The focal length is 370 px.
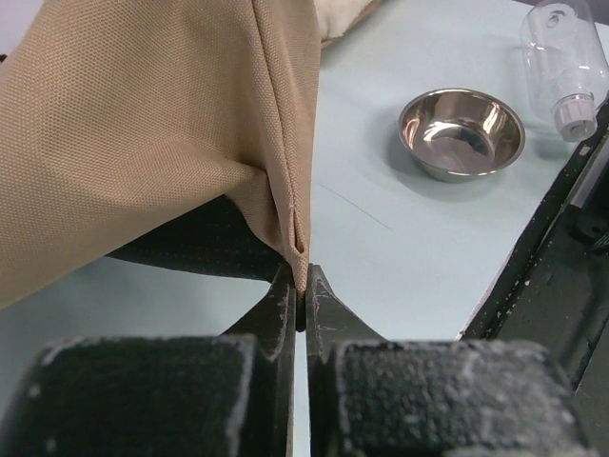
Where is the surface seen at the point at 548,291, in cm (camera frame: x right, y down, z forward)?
(19.4, 4.9, 29.7)

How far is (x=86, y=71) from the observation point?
0.108 m

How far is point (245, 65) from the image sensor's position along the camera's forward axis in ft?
0.370

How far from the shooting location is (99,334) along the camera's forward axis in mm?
313

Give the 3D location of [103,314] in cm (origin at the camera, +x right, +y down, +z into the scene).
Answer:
(-17.9, 7.3, 32.2)

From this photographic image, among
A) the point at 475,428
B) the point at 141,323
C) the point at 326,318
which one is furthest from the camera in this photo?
the point at 141,323

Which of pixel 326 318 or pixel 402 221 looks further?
pixel 402 221

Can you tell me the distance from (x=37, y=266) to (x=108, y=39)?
77 millimetres

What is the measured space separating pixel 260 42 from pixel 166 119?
1.72 inches

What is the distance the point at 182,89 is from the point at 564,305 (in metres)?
0.314

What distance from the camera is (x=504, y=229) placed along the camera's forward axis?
13.26 inches

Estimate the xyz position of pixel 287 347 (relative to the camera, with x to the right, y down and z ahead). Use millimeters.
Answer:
(-4, 22, 71)

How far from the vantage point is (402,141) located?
364 millimetres

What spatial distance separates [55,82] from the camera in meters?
0.105

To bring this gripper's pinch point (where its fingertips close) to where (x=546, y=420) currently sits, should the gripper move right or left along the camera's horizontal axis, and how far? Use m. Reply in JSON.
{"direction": "right", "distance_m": 0.022}

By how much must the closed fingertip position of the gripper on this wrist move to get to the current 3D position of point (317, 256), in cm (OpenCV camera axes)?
(1.0, 0.5, 18.7)

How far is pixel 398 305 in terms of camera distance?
0.307m

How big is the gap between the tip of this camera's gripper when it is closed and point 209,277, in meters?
0.204

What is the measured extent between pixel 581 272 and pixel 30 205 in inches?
14.43

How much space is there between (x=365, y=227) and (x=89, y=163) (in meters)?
0.263

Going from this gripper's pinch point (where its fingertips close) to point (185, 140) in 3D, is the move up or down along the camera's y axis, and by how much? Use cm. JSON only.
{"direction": "up", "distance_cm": 5.0}

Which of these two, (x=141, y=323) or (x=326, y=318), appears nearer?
(x=326, y=318)

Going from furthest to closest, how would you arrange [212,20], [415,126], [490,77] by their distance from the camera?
[490,77]
[415,126]
[212,20]

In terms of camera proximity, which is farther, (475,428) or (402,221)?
(402,221)

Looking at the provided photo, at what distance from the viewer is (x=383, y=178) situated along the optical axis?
377 millimetres

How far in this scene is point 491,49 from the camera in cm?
47.2

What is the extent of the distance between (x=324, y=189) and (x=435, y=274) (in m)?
0.135
